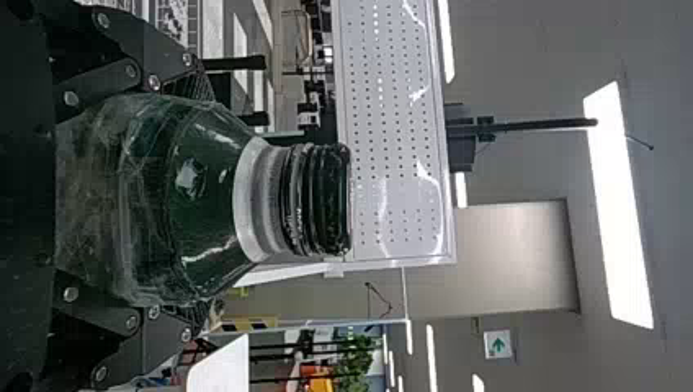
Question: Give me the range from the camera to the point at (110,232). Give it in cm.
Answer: 9.8 centimeters

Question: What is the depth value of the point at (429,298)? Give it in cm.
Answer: 224.6 centimeters

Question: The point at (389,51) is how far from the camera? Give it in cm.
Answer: 63.7 centimeters

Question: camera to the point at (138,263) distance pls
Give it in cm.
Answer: 10.0 centimeters

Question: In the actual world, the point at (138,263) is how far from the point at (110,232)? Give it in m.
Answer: 0.011 meters

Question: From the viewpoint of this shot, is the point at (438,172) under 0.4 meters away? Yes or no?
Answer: No

